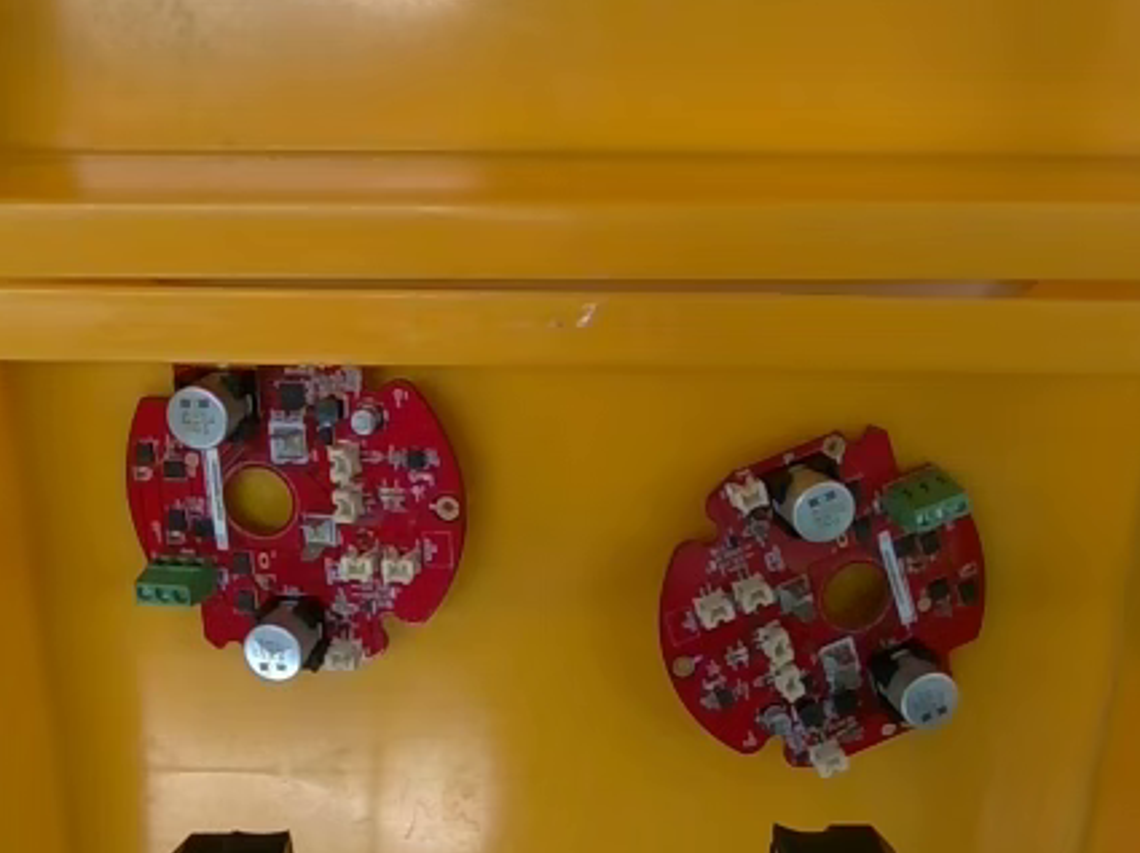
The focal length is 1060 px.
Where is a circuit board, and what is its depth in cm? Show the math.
Location: (752, 634)
Opposite edges: (719, 739), (911, 471)
Apparent size = √((911 − 719)² + (739 − 471)²) = 330 px
Real size ≈ 8.8 cm
Depth = focal length × real size ÷ apparent size = 1060 × 8.8 ÷ 330 = 28.3 cm
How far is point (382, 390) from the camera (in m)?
0.259
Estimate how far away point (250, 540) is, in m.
0.275
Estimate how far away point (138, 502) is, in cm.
27.7
